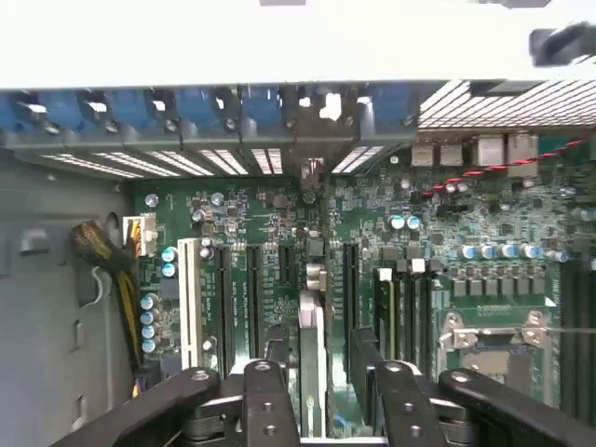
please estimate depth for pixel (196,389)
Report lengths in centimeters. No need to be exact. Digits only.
9
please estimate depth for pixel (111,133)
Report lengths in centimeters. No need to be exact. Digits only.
12
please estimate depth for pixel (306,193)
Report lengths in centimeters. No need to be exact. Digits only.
23
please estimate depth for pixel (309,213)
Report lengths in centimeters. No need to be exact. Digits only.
24
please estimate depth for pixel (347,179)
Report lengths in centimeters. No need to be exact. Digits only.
24
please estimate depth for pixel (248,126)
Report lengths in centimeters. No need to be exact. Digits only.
12
